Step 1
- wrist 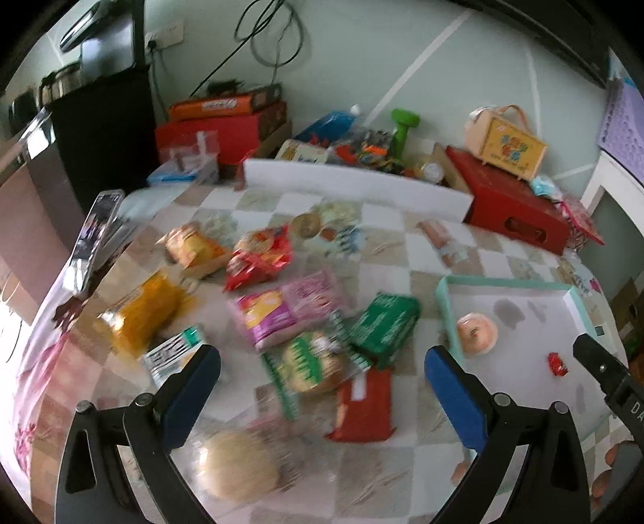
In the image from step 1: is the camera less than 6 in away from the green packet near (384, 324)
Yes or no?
No.
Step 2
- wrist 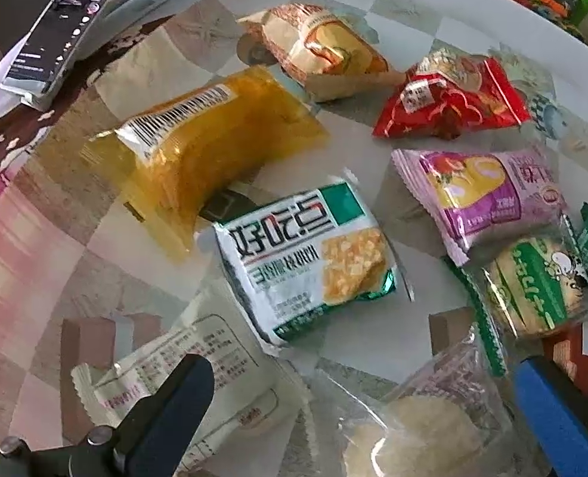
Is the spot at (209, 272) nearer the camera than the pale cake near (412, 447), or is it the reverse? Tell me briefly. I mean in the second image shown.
The pale cake near (412, 447) is closer to the camera.
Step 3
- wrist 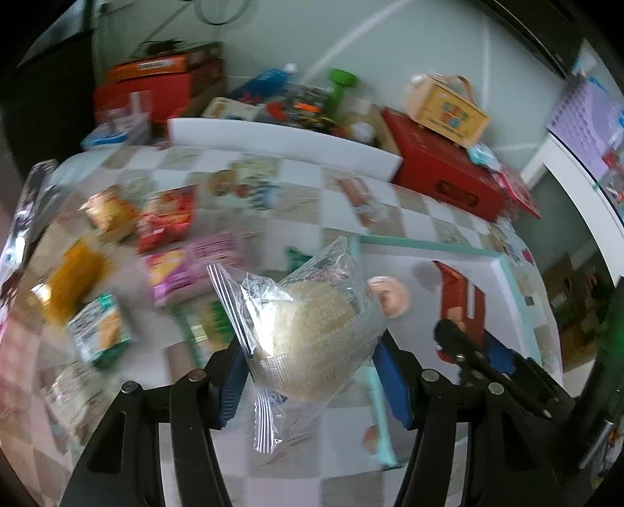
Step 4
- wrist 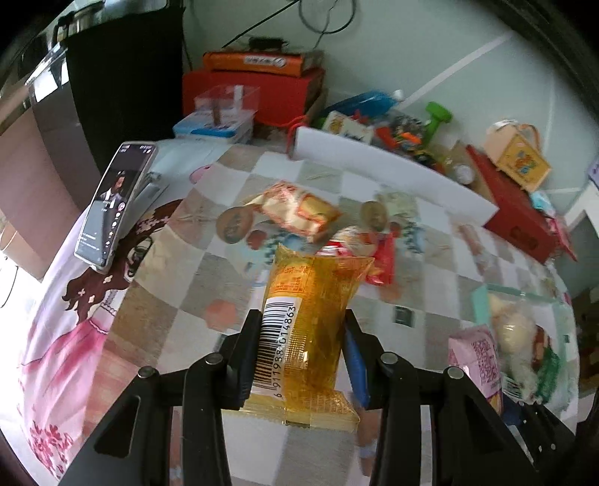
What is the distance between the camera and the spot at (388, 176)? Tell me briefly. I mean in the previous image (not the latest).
Its depth is about 15.5 in.
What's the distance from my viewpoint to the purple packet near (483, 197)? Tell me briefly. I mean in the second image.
6.0 in from the camera.
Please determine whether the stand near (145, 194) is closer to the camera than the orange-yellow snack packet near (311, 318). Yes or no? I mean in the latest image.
No.
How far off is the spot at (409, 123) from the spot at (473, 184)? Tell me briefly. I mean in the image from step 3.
Looks like 8.8 in.
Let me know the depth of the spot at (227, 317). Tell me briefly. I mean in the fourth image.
7.7 in.
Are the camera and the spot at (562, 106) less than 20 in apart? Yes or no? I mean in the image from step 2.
Yes.
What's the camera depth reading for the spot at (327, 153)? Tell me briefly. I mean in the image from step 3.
I'd say 14.3 in.
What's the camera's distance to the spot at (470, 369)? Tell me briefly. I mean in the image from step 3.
Maybe 4.3 in.
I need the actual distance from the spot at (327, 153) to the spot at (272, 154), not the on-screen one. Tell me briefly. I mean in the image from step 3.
Looks like 3.6 in.
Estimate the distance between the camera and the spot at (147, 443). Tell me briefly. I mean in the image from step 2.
That's 2.8 in.
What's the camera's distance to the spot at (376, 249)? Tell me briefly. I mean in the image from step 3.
About 10.8 in from the camera.
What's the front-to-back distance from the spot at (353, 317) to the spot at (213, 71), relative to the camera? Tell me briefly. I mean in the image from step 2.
Just about 2.3 in.
